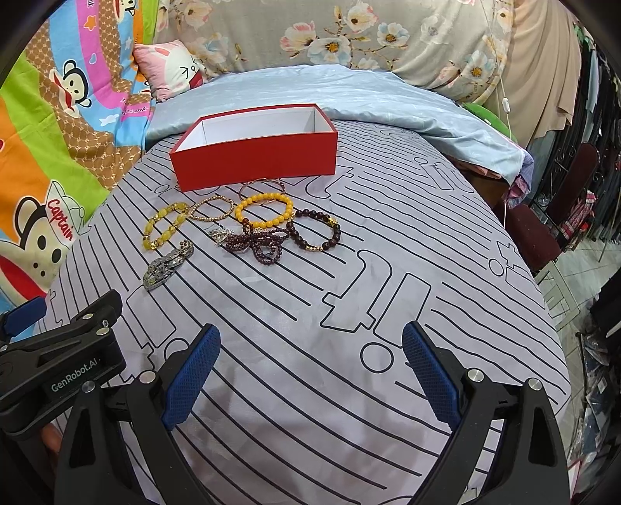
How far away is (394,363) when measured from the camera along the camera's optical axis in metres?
0.165

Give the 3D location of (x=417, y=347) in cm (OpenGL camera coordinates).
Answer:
(4.7, -3.9, -9.6)

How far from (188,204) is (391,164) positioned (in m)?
0.316

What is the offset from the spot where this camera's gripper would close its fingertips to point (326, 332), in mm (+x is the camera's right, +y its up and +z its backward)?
(10, -19, -53)

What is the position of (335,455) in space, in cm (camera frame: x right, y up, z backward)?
(1.6, -12.9, -12.2)

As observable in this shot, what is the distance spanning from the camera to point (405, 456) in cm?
11.7

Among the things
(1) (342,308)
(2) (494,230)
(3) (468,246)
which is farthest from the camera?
(2) (494,230)

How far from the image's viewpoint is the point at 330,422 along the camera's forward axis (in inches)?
5.42

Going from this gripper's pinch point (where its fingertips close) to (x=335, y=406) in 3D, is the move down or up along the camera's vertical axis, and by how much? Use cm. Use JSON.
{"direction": "down", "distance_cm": 6.4}

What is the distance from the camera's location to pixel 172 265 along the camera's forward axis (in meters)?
0.221

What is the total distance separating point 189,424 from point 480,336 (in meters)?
0.252

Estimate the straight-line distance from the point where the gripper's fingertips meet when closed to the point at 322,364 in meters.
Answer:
0.053

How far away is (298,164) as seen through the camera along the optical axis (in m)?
0.308

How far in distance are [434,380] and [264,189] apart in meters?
0.292

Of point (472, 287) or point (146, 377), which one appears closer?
point (146, 377)

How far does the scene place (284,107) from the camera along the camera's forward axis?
39.1cm

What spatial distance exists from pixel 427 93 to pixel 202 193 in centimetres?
116.7

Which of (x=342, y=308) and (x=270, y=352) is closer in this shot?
(x=270, y=352)

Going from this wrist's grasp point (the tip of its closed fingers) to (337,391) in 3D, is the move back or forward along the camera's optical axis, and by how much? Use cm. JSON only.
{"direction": "forward", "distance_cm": 2.3}

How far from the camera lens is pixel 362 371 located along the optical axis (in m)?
0.161

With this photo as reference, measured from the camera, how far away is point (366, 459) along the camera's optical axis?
0.388 ft

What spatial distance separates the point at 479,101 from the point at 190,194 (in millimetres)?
1440

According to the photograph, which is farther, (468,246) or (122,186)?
(122,186)

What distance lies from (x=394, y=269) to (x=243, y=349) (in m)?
0.154

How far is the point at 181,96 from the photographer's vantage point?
0.713m

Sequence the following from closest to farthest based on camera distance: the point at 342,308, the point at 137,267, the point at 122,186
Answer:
the point at 342,308, the point at 137,267, the point at 122,186

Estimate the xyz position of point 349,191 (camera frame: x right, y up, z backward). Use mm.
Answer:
(49, 91, -303)
